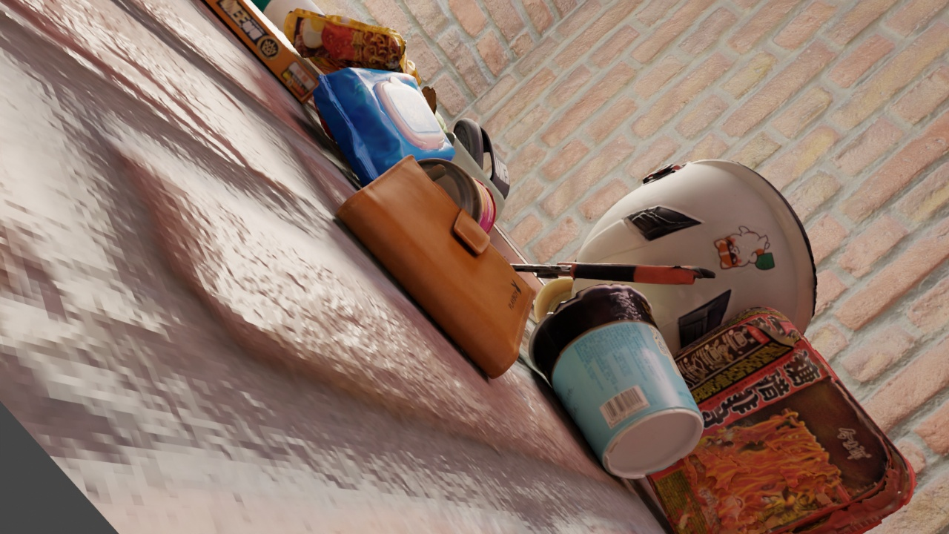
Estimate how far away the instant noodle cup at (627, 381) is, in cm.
52.6
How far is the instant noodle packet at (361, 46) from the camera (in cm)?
63.2
